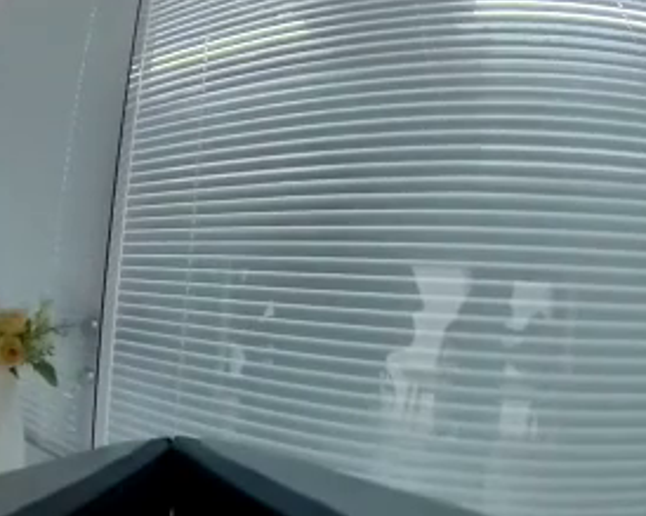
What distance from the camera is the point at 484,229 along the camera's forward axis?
0.501 m

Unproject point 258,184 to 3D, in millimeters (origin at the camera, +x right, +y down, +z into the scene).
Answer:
(-99, -117, 557)

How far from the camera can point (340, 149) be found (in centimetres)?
54.4

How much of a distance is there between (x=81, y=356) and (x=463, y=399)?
0.654 m

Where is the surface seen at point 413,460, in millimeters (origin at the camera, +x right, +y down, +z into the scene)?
(139, 275, 476)

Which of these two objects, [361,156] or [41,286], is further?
[41,286]

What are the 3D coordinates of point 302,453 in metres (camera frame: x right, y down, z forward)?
(-0.016, 0.287, 0.496)

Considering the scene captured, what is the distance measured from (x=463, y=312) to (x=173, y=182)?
500mm

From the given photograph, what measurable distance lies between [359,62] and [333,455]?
59.9cm

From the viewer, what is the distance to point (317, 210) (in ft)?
1.767

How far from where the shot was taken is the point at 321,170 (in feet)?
1.786

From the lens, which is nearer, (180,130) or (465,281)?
(465,281)

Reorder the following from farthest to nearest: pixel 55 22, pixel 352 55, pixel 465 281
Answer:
pixel 55 22 > pixel 352 55 > pixel 465 281

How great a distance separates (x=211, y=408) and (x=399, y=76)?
59.9 cm

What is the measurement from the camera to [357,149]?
54.1 cm

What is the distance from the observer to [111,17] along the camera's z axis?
664 mm

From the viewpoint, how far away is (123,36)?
649mm

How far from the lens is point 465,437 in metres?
0.471

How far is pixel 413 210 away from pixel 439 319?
15.0 cm

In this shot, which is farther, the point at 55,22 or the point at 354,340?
the point at 55,22

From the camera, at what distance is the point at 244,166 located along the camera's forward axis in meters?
0.564

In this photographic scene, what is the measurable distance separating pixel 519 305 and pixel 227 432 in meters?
0.458

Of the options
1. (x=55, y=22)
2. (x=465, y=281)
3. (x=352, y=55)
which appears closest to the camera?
(x=465, y=281)
